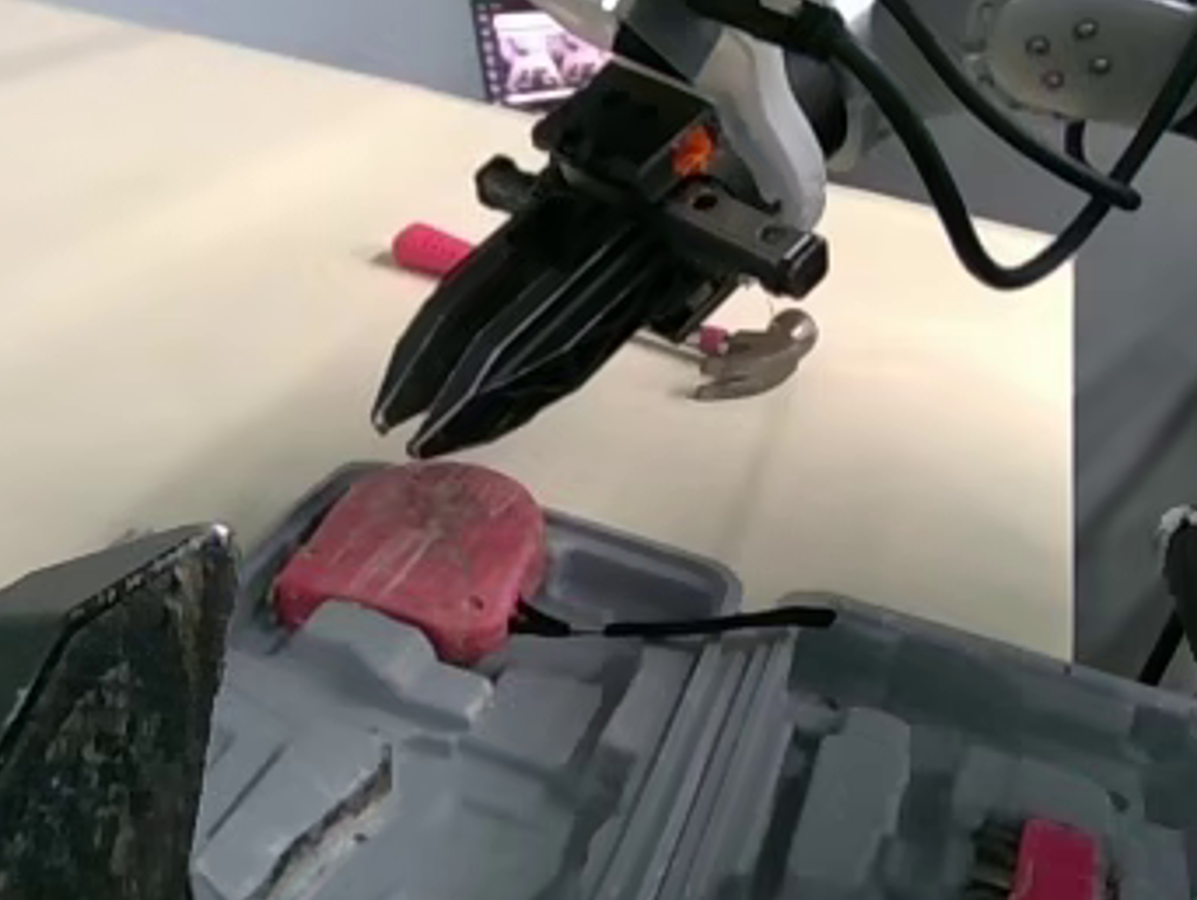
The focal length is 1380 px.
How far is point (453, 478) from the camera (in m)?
0.374
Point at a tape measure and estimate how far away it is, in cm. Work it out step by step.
Location: (407, 558)
Endpoints: (312, 529), (540, 582)
Size in pixels = √((540 − 312)² + (582 − 529)²) = 234 px
Physical size ≈ 5.9 cm
Distance from the camera = focal length × physical size ÷ size in pixels = 1380 × 5.9 ÷ 234 = 34.8 cm
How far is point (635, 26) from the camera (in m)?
0.307
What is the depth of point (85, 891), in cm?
7.3
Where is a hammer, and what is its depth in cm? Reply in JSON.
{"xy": [754, 348], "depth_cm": 51.4}
